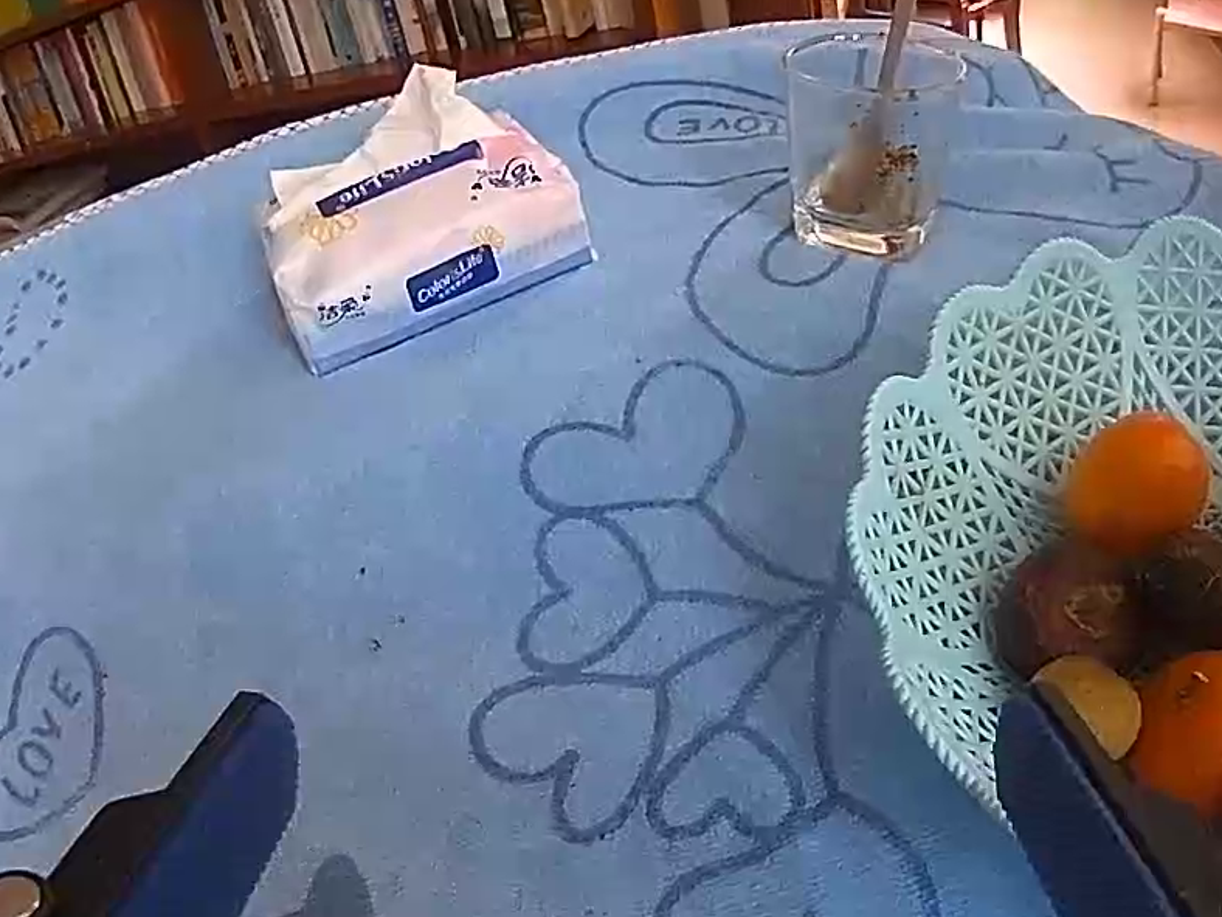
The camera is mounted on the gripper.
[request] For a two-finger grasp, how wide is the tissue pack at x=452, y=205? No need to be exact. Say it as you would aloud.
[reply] one hundred twenty-one millimetres
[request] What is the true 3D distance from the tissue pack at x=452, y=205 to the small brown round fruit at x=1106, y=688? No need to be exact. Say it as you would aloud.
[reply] two hundred ninety millimetres
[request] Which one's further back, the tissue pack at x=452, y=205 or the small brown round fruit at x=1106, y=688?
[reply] the tissue pack
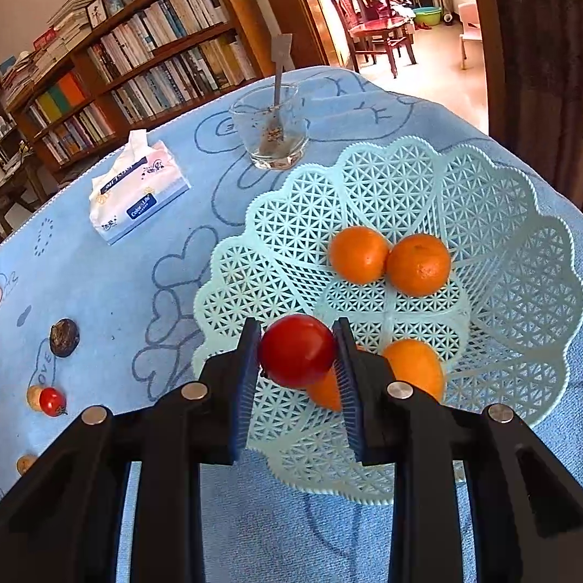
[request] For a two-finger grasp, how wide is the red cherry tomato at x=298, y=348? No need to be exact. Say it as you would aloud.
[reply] twenty-six millimetres
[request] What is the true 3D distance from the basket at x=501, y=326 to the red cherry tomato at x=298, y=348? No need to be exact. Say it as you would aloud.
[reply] one hundred twenty-six millimetres
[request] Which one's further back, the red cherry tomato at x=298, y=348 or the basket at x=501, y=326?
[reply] the basket
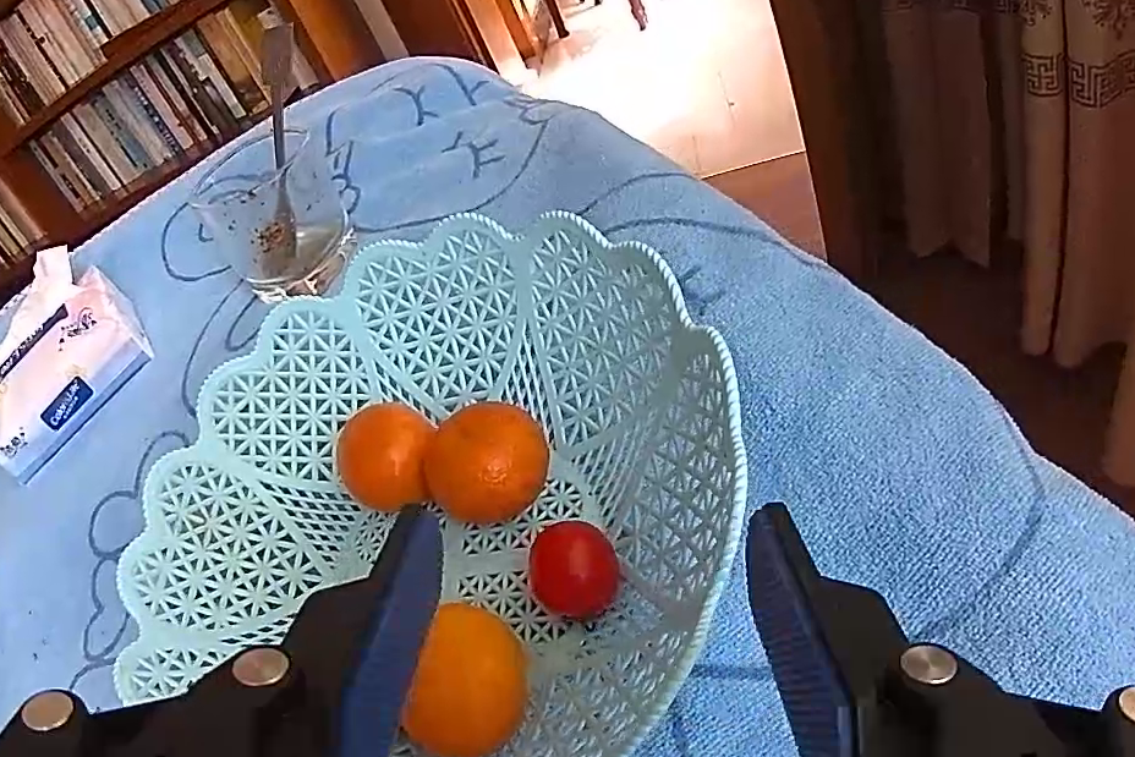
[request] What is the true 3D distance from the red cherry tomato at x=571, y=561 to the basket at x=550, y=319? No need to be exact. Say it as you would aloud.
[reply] eighty-nine millimetres
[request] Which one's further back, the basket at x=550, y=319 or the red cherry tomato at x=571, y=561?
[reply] the basket
